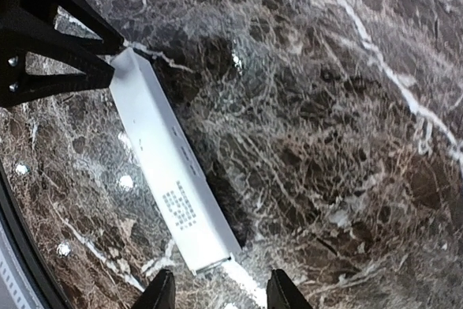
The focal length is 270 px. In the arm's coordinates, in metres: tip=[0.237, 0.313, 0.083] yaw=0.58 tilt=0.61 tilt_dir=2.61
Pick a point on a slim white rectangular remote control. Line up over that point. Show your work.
Slim white rectangular remote control: at (205, 239)
Spot straight below the gripper: (256, 237)
Error right in the image ≈ -0.025 m
Error up in the image ≈ 0.004 m
Image right, in the arm's axes = (cos(yaw), sin(yaw)) = (cos(0.58), sin(0.58)) = (0.836, 0.548)
Image up, in the arm's axes = (-sin(yaw), cos(yaw)) = (-0.548, 0.836)
Move = error right · image right + error up · image up = -0.025 · (0.836, 0.548) + 0.004 · (-0.548, 0.836) = (-0.023, -0.010) m
Target = tip + move = (0.237, 0.313) + (-0.023, -0.010) = (0.214, 0.303) m
Distance to move = √((-0.023)² + (-0.010)²) = 0.025 m
Lined up before the move (within 0.02 m)? 0.025 ≥ 0.02, so no
